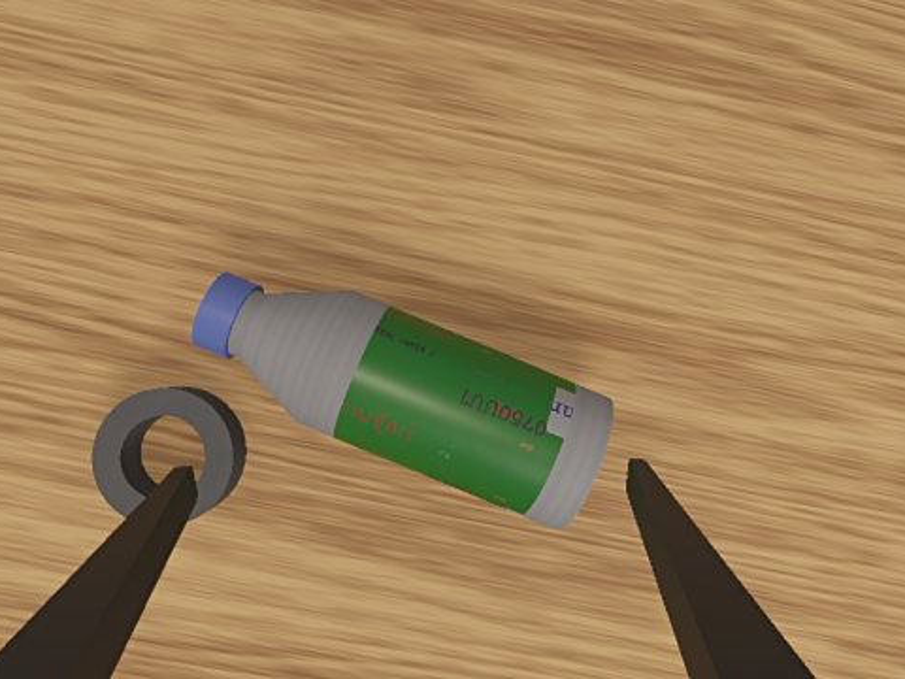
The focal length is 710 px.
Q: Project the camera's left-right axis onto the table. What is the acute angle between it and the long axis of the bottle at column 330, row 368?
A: 23 deg
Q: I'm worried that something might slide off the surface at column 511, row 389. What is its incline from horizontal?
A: 36 deg
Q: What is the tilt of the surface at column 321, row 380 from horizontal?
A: 15 deg
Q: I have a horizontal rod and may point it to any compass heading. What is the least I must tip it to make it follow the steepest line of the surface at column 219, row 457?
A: 0 deg
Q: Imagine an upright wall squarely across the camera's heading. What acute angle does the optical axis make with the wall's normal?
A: 88 deg
